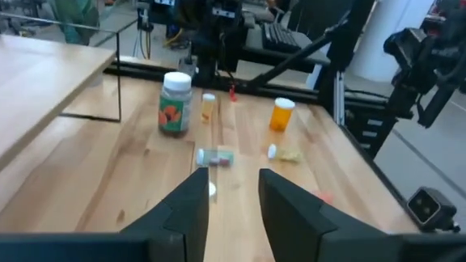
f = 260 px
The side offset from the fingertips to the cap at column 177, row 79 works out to 0.078 meters left.
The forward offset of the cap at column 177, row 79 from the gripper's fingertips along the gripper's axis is 0.425 meters.
